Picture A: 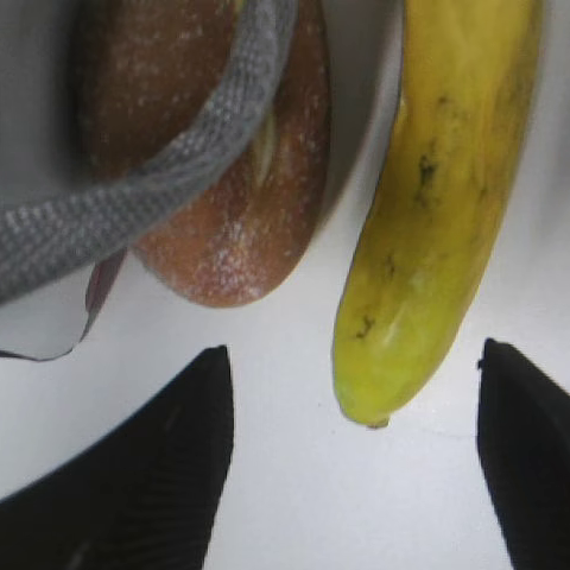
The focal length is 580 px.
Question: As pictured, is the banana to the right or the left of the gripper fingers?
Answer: Right

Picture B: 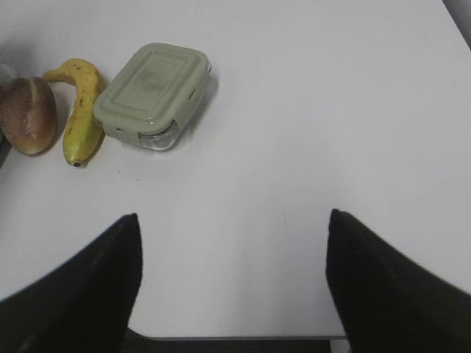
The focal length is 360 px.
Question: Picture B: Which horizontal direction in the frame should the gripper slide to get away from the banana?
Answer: Right

